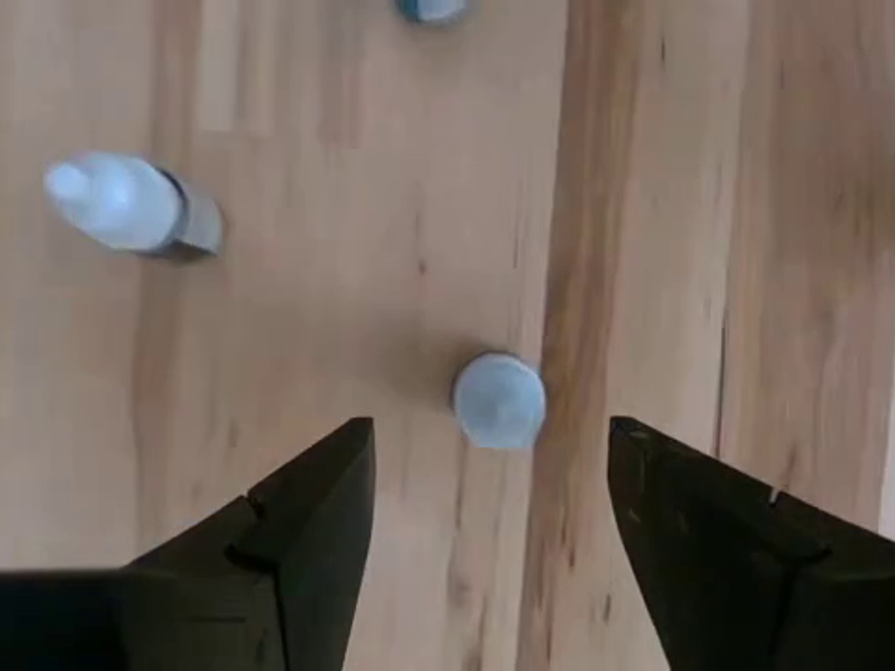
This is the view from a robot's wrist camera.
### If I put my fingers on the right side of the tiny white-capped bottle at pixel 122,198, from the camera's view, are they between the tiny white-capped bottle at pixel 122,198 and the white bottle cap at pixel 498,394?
Yes.

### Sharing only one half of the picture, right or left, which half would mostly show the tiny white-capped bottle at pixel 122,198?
Left.

